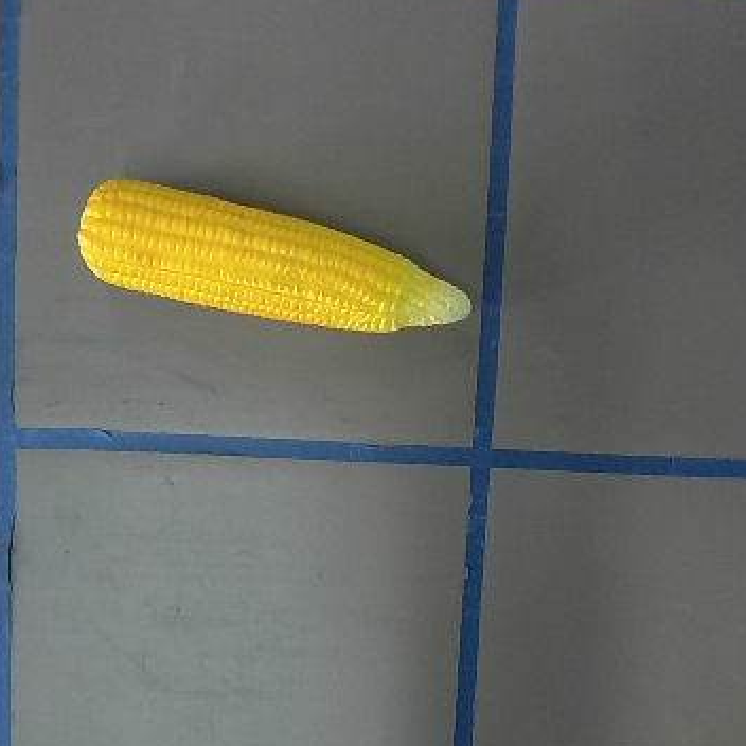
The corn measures 1.9 inches across.
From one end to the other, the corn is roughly 7.2 inches.
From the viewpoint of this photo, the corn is 17.3 inches away.
